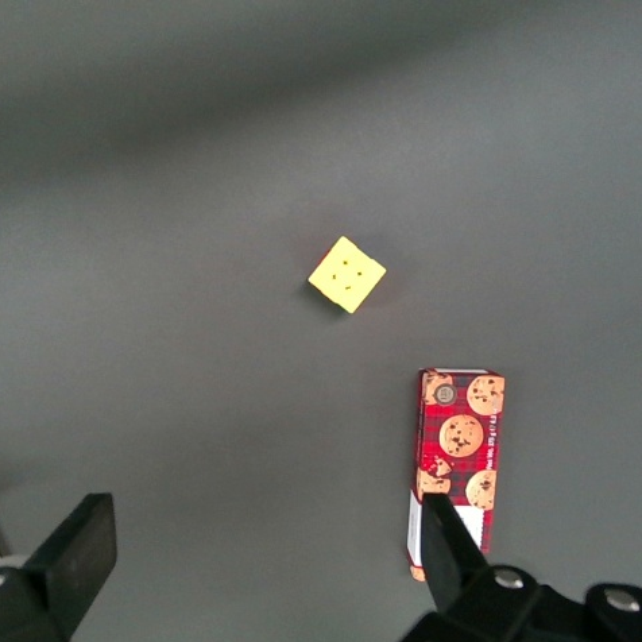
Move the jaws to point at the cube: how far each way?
That's 60 mm to the right and 56 mm up.
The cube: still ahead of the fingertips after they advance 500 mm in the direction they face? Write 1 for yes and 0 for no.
0
